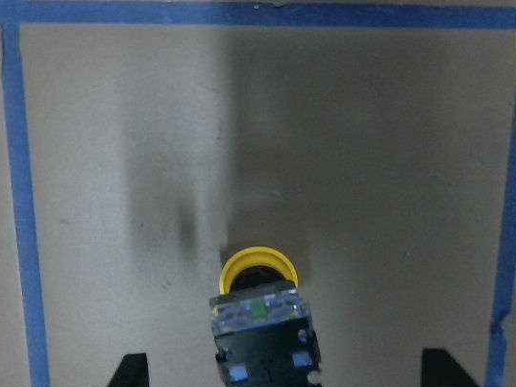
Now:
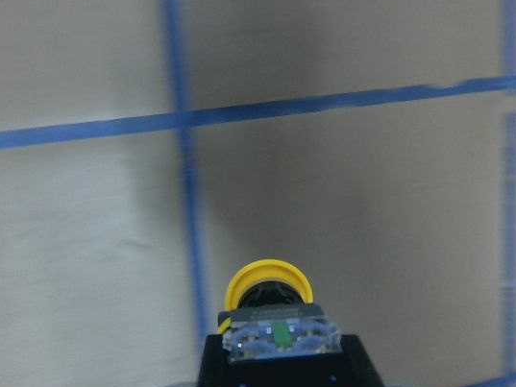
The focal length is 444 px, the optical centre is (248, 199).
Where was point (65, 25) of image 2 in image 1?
out of view
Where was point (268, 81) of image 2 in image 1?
out of view
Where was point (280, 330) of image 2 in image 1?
moved
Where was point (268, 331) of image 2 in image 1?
moved
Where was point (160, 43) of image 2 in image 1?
out of view
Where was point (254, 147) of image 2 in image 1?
out of view
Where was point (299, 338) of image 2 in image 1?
moved
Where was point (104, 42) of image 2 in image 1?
out of view
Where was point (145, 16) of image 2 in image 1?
out of view
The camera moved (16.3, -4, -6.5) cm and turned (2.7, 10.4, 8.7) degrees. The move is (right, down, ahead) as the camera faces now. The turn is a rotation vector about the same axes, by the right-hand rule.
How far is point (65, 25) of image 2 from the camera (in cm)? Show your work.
Same point in image 1: out of view, so can't triangulate
Estimated depth ≈ 27.2 cm
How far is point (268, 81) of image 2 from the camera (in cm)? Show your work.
Same point in image 1: out of view, so can't triangulate
Estimated depth ≈ 30.6 cm
